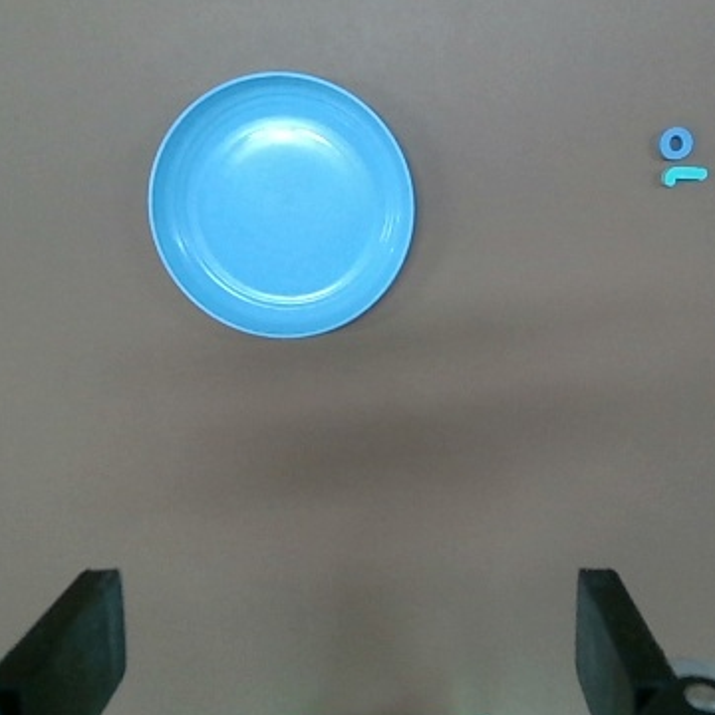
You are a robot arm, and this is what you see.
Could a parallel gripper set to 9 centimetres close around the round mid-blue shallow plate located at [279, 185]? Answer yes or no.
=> No
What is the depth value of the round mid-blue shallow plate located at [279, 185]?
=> ~58.6 centimetres
